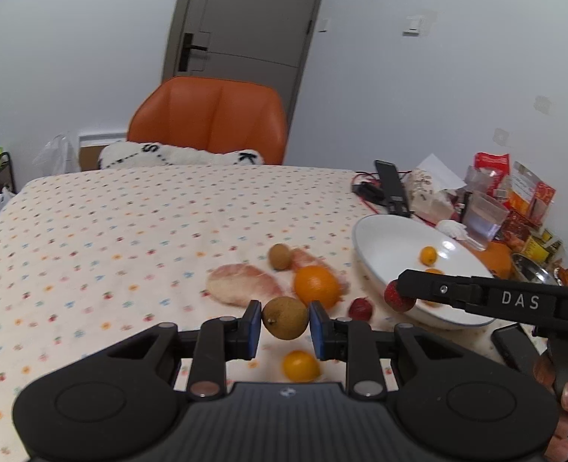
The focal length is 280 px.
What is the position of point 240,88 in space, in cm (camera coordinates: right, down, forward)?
(-13.5, -43.8, 77.1)

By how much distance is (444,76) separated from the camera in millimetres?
818

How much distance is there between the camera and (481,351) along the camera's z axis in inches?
8.83

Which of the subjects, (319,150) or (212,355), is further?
(319,150)

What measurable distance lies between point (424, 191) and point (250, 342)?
49.1 cm

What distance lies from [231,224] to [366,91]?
46.75 inches

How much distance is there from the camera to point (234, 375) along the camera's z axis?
17.3cm

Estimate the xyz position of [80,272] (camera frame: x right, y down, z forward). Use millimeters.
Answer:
(-195, 37, 212)

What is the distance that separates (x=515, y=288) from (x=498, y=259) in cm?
48.5

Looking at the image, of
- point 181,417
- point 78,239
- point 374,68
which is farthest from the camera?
point 374,68

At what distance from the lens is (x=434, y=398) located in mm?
49

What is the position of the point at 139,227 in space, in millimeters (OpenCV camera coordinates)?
(-169, -5, 295)

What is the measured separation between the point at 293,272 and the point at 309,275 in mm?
56

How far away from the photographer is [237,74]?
1.49 m

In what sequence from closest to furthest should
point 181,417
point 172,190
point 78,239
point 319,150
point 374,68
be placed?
point 181,417 < point 78,239 < point 172,190 < point 374,68 < point 319,150

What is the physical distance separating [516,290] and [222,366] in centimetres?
13.0

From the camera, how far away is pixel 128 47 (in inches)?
43.71

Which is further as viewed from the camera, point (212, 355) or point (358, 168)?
point (358, 168)

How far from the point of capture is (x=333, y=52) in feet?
4.49

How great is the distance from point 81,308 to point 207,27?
1.65 m

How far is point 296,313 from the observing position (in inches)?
5.59

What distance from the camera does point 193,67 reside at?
1.35 m

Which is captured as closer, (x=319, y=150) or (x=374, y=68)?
(x=374, y=68)
